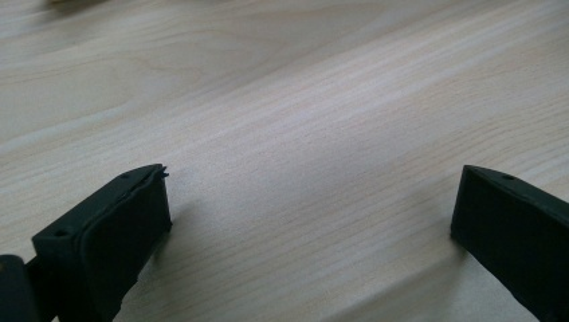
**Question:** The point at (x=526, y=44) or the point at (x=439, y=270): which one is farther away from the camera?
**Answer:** It's the point at (x=526, y=44).

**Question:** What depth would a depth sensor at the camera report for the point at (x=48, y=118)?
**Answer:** 4.6in.

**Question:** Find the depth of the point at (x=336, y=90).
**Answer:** The depth is 4.8in.

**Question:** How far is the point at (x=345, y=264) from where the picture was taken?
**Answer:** 3.6in or so.

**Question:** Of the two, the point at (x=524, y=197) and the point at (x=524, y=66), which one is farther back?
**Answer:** It's the point at (x=524, y=66).

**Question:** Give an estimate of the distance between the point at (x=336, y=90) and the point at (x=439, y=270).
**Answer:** They're about 3.0in apart.

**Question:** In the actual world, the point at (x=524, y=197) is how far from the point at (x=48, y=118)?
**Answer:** Around 6.3in, point to point.

